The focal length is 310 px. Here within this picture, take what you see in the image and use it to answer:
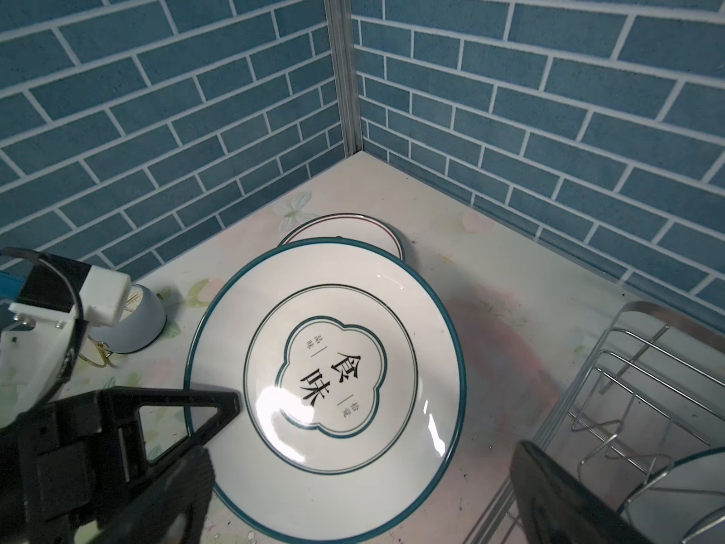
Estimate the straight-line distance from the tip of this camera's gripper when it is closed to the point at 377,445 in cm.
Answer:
13.2

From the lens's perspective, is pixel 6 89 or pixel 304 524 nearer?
pixel 304 524

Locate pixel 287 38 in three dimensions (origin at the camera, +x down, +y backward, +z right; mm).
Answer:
(-372, -536, -129)

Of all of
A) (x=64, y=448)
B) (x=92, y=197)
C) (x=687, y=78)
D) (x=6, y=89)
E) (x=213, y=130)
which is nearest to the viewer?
(x=64, y=448)

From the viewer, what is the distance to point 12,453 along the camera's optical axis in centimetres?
13.6

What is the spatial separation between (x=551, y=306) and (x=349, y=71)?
21.26 inches

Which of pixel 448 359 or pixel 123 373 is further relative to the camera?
pixel 123 373

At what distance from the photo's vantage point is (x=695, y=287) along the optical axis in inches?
14.82

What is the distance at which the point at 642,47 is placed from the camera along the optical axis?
1.027 ft

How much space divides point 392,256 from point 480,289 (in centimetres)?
24.9

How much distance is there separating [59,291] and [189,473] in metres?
0.16

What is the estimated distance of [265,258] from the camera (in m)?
0.23

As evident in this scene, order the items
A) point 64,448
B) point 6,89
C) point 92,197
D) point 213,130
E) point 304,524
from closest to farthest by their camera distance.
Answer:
point 64,448, point 304,524, point 6,89, point 92,197, point 213,130

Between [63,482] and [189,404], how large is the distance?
6.7 centimetres

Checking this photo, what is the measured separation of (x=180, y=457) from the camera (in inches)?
7.21

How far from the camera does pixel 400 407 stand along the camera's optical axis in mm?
215

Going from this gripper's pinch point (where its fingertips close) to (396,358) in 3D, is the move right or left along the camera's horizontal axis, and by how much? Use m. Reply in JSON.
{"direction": "right", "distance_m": 0.027}

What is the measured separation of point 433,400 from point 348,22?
2.040 feet

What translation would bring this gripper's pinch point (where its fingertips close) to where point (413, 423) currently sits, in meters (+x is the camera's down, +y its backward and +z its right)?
(0.045, -0.119, 0.038)

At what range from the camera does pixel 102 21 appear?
38.2cm

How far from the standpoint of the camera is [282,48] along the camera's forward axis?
53.9cm

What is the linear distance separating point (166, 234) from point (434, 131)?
51.1 centimetres

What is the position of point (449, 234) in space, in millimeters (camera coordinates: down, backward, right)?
(-56, -505, 143)

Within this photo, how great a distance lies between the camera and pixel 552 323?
0.39 metres

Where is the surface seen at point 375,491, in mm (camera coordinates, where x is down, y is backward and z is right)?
(138, -200, 9)

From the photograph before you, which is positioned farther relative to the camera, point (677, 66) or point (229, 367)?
point (677, 66)

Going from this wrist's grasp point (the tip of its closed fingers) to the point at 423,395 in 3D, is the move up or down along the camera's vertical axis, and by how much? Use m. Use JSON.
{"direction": "down", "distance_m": 0.028}
